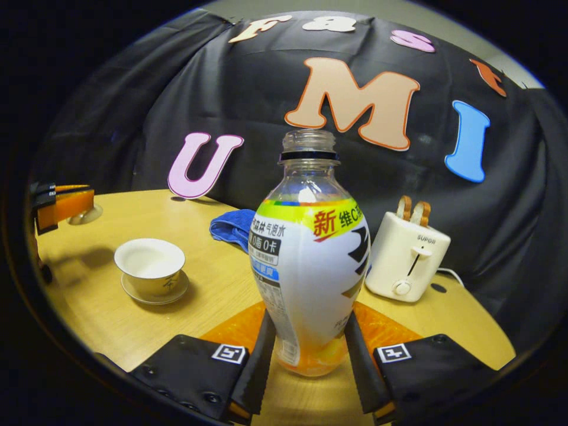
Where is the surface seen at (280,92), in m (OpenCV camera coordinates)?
(-0.026, -0.399, 0.452)

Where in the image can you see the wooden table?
[105, 320]

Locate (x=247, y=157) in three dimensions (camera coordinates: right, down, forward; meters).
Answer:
(-0.113, -0.187, 0.535)

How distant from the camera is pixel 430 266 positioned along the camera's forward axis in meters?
0.227

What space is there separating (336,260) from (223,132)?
61.8cm

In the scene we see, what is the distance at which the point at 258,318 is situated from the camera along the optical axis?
0.328ft

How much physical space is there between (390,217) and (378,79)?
0.422 m

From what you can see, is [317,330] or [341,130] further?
[341,130]

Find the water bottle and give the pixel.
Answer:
[309, 261]

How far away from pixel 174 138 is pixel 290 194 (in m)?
0.661

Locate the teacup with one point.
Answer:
(149, 263)

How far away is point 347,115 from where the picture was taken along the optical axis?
1.283ft

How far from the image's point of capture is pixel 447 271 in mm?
385

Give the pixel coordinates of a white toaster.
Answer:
(406, 255)

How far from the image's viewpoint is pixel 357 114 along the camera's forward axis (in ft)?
1.252

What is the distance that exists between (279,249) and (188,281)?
0.227 metres

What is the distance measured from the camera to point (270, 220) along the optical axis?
6.8cm

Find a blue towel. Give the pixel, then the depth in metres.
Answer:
(232, 228), 0.392 metres

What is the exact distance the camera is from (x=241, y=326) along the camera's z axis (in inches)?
3.53

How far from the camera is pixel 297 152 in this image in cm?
7.7

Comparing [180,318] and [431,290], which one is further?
[431,290]

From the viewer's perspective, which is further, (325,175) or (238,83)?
(238,83)
